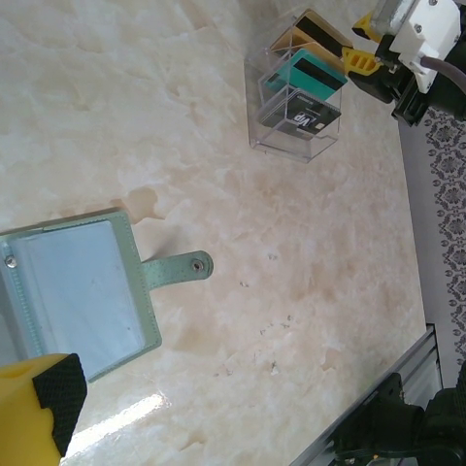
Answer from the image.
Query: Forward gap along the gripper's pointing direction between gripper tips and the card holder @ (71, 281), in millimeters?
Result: 131 mm.
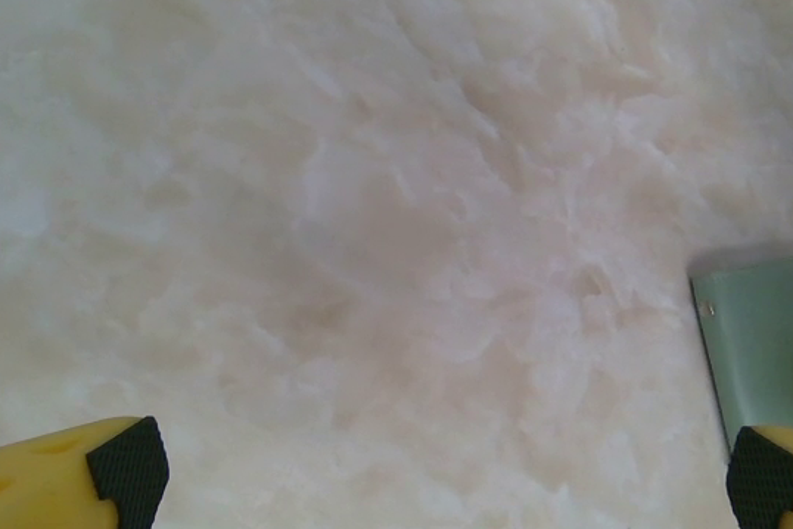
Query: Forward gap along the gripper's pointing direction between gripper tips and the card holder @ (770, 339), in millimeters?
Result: 143 mm.
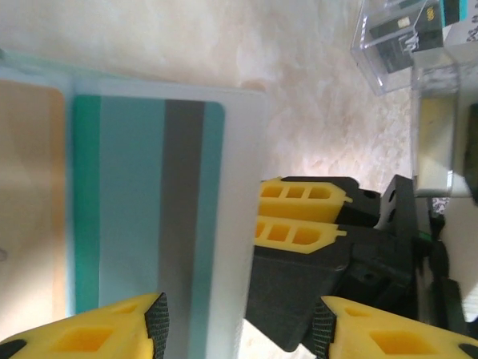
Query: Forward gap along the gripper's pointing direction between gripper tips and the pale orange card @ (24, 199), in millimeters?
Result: 14 mm.
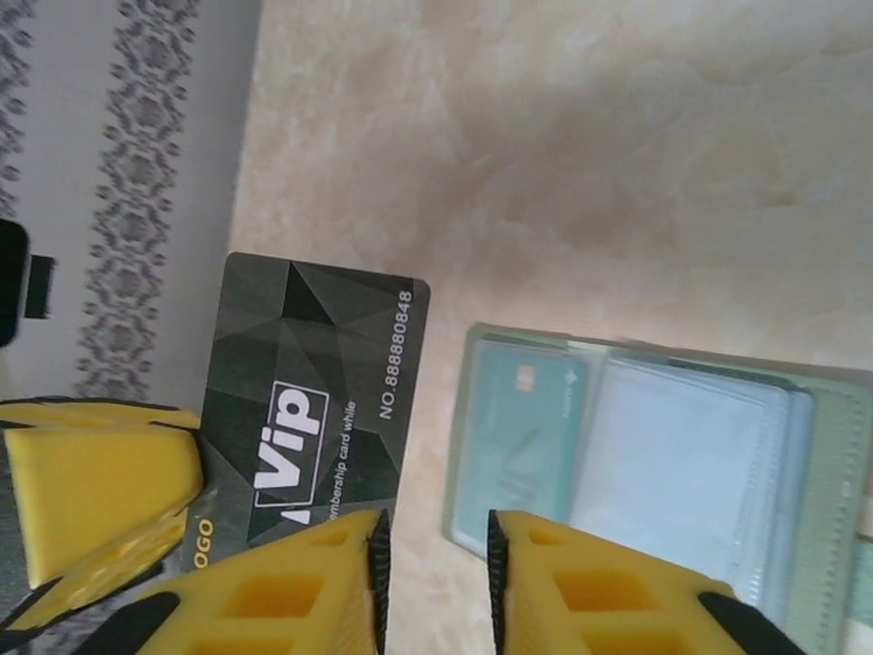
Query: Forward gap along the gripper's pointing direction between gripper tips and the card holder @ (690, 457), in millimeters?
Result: 68 mm.
